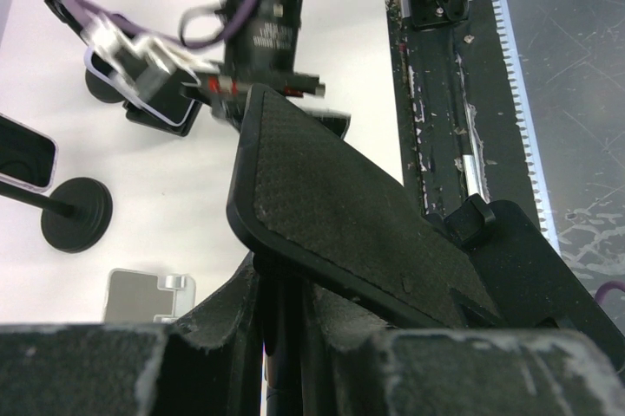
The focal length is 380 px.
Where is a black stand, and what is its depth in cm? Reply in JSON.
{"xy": [77, 207], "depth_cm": 53.5}
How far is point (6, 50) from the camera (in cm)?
69.5
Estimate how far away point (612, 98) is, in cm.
41.4
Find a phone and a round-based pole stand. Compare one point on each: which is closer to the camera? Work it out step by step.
Phone: at (9, 152), depth ≈ 39.2 cm
Round-based pole stand: at (73, 231), depth ≈ 52.6 cm
Compare the depths: 39.2 < 52.6
Closer to the camera: phone
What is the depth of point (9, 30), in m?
0.71
